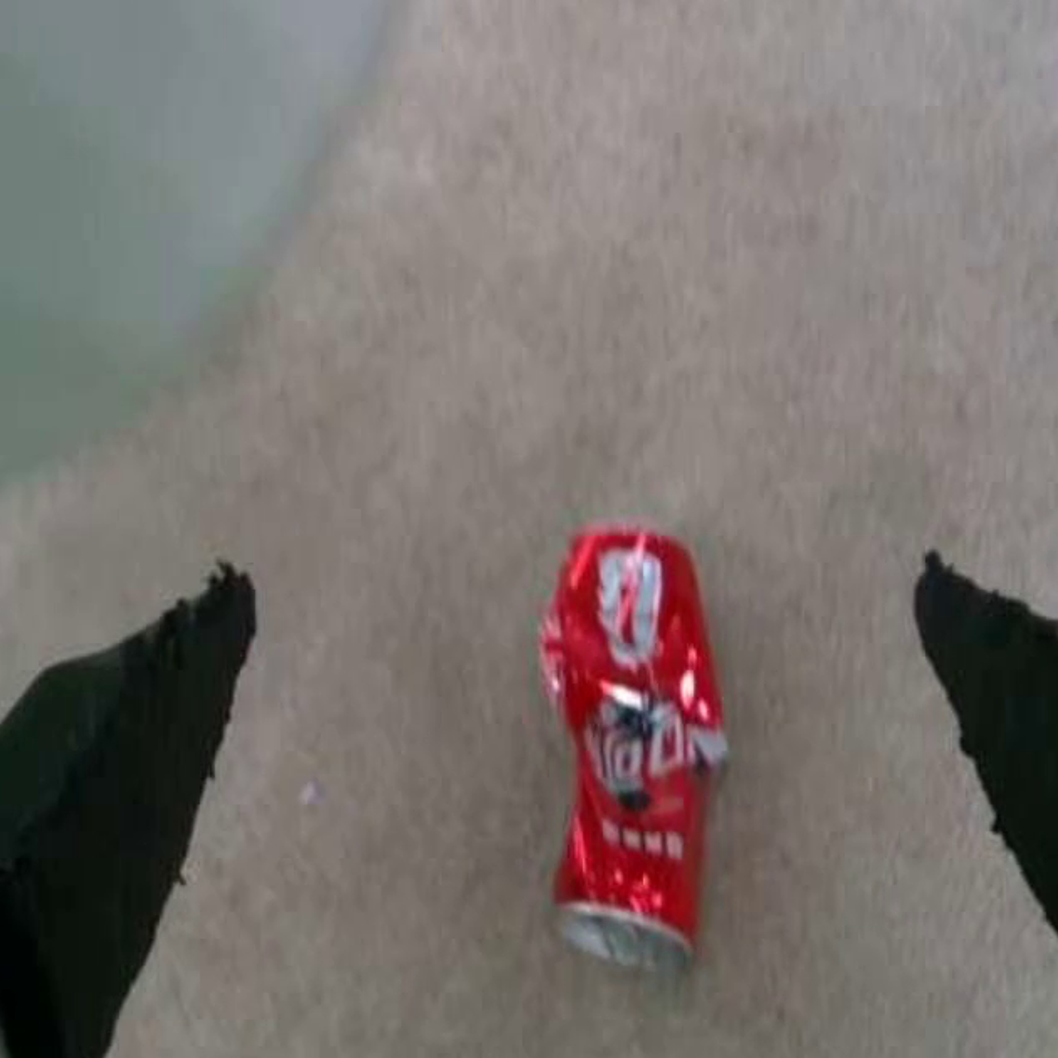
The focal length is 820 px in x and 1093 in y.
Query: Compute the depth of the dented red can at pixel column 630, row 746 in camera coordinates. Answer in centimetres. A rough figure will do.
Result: The dented red can at pixel column 630, row 746 sits about 31 centimetres away.
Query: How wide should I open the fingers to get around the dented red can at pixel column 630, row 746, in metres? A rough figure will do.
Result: Looks like 0.06 metres.
